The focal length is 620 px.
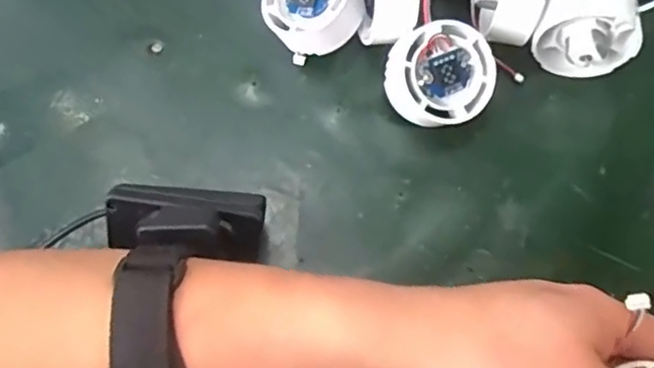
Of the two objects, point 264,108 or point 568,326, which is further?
point 264,108

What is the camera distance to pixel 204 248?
0.841ft

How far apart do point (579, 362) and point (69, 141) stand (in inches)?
10.43

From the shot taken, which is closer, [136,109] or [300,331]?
[300,331]

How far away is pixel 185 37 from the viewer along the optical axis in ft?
1.213

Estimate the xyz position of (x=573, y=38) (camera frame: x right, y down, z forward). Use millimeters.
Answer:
(135, -80, 345)

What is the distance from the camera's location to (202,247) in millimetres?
256

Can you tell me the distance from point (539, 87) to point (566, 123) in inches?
1.07

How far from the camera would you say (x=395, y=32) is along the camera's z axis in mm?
344

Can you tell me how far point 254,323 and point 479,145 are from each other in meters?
0.180

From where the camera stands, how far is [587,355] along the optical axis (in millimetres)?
221

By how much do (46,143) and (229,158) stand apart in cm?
9.9

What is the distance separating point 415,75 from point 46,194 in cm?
20.1

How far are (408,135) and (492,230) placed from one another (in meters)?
0.073

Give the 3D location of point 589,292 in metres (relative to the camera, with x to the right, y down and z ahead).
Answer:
(0.101, 0.041, 0.247)

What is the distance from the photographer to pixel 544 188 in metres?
0.333

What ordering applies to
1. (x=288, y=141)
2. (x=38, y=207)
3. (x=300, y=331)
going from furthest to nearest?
(x=288, y=141), (x=38, y=207), (x=300, y=331)

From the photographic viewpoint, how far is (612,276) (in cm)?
31.8

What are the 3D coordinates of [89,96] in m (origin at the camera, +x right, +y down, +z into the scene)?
(-0.133, -0.049, 0.343)

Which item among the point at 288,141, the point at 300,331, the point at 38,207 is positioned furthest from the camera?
the point at 288,141

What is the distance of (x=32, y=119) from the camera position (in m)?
0.332

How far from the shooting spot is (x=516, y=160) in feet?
1.122
